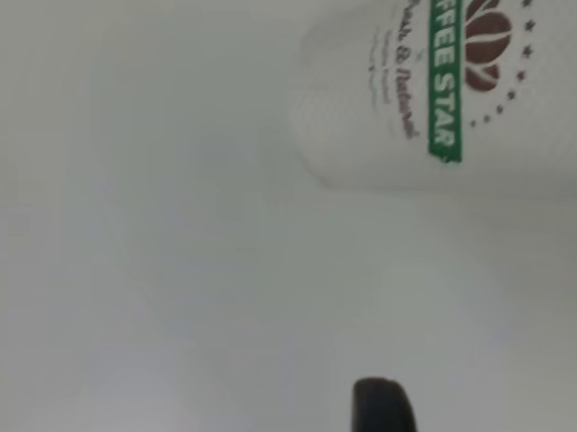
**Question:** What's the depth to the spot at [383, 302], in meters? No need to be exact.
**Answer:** 0.33

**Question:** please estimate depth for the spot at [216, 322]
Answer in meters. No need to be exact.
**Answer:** 0.37

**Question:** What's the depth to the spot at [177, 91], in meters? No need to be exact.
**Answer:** 0.36

